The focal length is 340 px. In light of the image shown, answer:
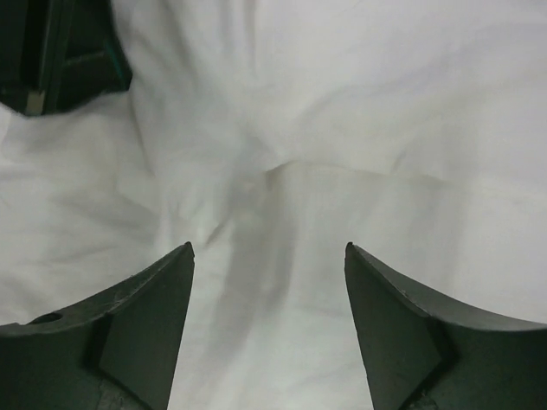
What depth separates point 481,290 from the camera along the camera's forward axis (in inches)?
7.74

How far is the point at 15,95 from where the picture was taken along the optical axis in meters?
0.119

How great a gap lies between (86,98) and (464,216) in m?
0.219

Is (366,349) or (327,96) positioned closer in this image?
(366,349)

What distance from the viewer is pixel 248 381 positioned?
195 mm

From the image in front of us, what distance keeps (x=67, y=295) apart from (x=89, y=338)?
0.164 m

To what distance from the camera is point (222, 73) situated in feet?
0.688

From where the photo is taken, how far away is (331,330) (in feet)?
0.642

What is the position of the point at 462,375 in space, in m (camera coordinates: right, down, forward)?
(0.033, 0.030, 0.058)

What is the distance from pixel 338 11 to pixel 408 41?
48 mm

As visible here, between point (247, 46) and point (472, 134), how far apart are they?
149mm

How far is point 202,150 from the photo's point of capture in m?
0.206

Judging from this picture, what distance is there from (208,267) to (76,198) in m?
0.091

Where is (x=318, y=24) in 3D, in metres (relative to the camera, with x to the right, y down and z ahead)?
(0.029, -0.113, 0.211)

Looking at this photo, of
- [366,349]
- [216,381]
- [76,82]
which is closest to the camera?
[366,349]

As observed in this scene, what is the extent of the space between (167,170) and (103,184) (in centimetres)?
4.0

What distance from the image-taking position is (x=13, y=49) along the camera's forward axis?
11.2cm

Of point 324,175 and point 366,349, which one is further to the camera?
point 324,175

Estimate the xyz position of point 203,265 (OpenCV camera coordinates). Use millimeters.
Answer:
(-41, 36, 201)

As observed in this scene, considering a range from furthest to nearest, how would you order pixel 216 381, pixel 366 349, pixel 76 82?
pixel 216 381 → pixel 76 82 → pixel 366 349

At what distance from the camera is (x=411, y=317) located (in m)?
0.078

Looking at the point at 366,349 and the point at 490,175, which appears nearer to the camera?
the point at 366,349

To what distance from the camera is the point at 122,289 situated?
9.6 centimetres
